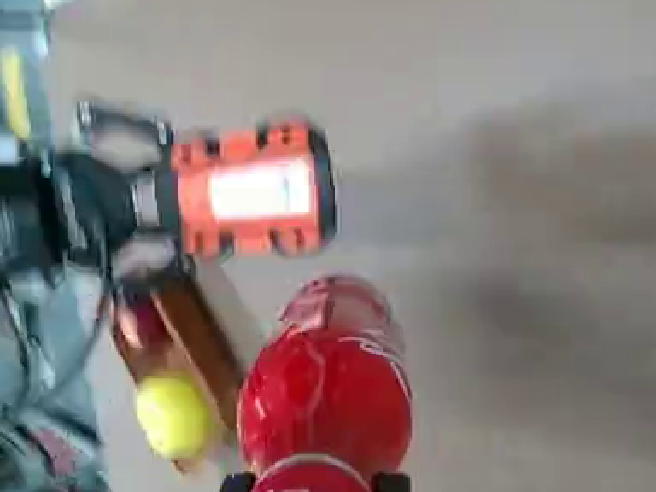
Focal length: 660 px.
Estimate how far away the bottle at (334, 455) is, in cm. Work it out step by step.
Actual size ≈ 4.1 cm
Edge pixels: (243, 452), (402, 458)
Apparent size = sqrt((402 - 243)^2 + (458 - 452)^2) = 159 px
Distance = focal length * actual size / apparent size = 660 * 4.1 / 159 = 17.0 cm
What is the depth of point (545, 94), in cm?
49.4
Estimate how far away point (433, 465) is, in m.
0.644
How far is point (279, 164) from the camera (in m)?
0.290
